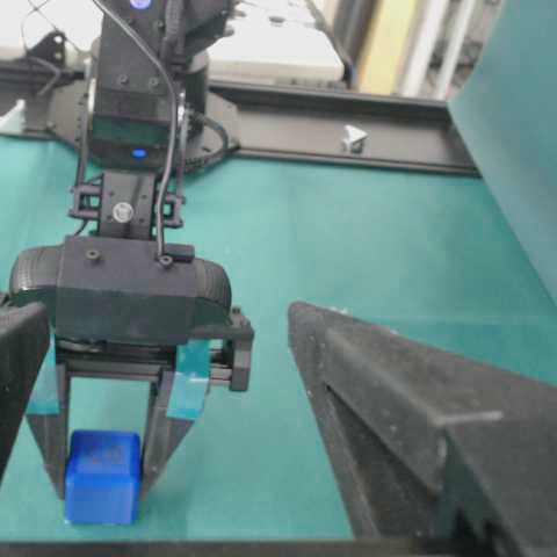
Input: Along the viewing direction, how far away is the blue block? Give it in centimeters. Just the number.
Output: 38.0
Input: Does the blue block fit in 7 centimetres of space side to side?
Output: Yes
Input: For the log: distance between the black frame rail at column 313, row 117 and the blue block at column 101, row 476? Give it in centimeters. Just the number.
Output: 57.3
